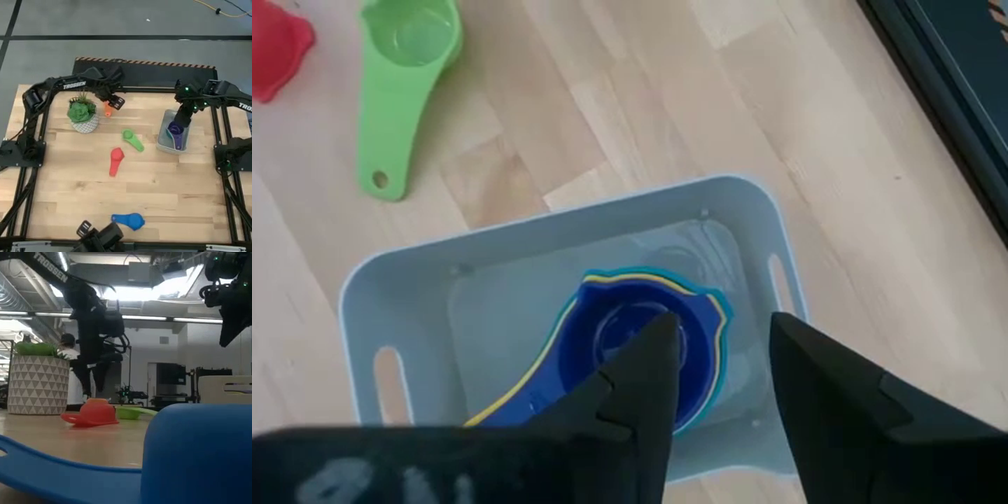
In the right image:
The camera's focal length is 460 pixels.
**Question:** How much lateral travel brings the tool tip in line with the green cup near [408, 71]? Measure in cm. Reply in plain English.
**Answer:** 17.1 centimeters to the left to line up with the green cup near [408, 71].

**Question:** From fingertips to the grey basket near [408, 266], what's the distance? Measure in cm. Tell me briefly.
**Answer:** Approximately 17.5 centimeters.

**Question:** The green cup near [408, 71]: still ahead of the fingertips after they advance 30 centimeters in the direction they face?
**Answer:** no

